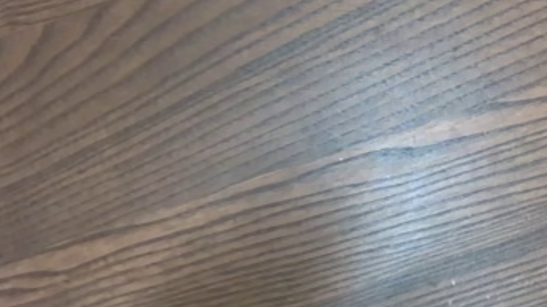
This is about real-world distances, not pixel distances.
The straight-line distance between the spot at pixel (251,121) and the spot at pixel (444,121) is 10 cm.
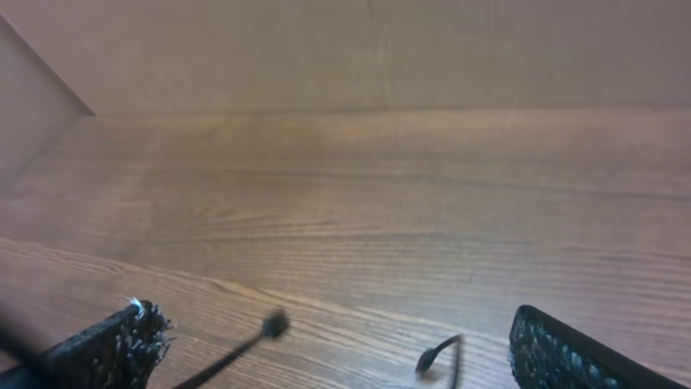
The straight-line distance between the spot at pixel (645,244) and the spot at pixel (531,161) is 17 cm.
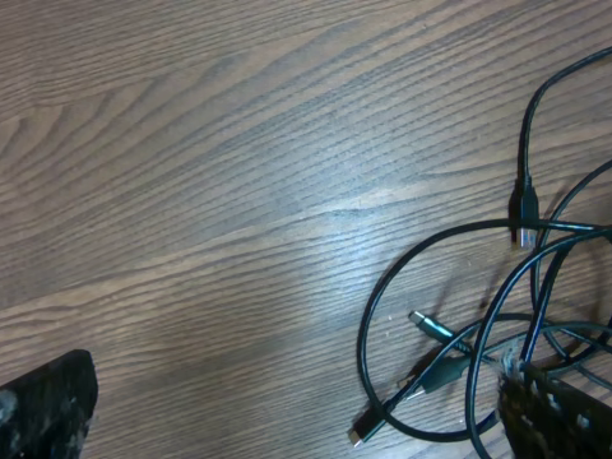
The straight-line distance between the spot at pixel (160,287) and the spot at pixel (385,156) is 17 cm.
